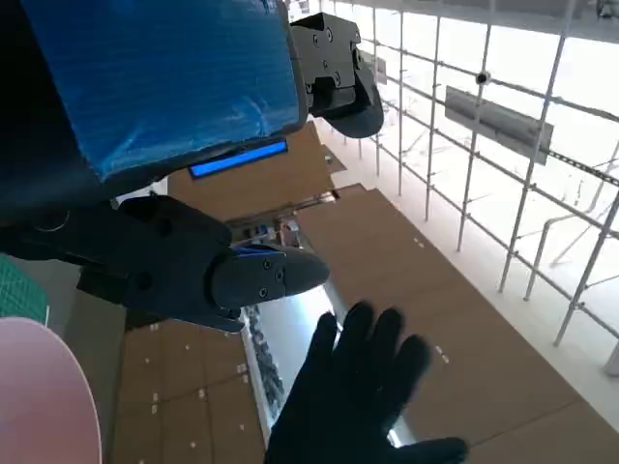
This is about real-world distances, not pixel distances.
the spot at pixel (169,366) distance from the spot at pixel (614,264): 307 centimeters
camera depth of the spot at pixel (169,366): 231 centimeters
lens-to-spot at pixel (565,215) distance: 287 centimeters
distance camera to the spot at pixel (582,262): 277 centimeters
